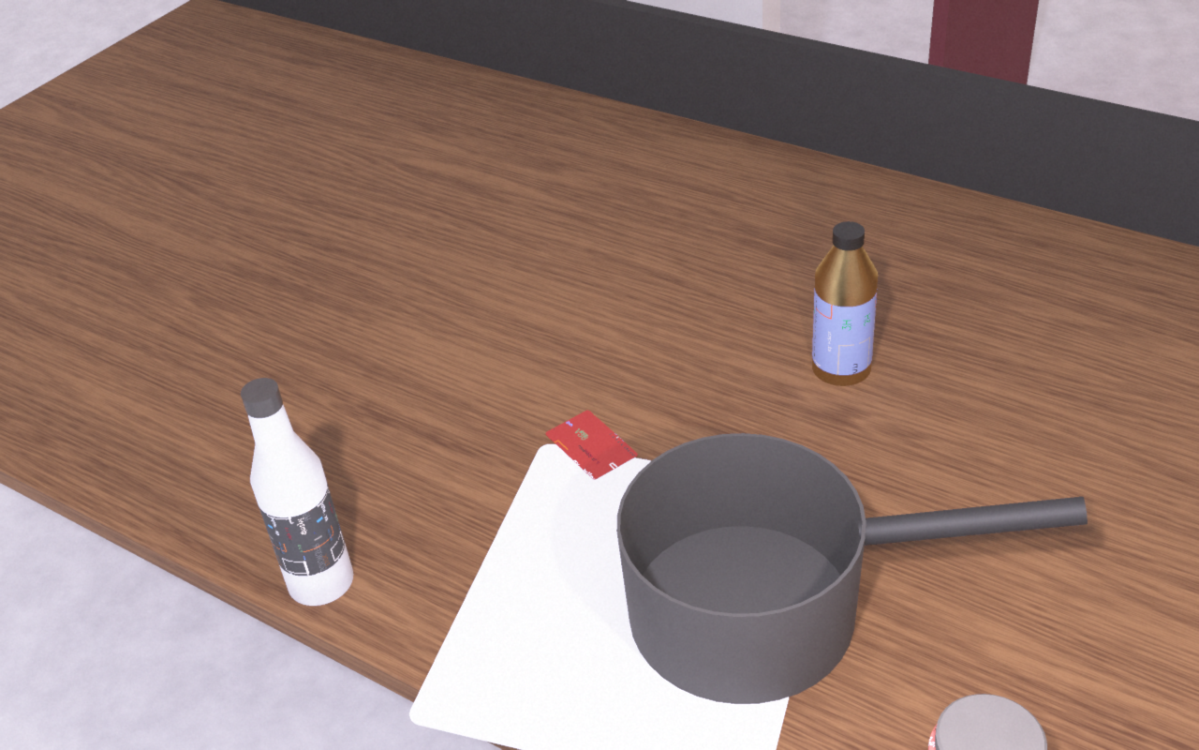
[INFO] the bottle at [295, 502]_width (m): 0.06
[INFO] the card z distance from camera (m): 1.33
[INFO] d(the bottle at [295, 502], the pot at [763, 557]) (m): 0.41
[INFO] the pot z distance from camera (m): 1.20
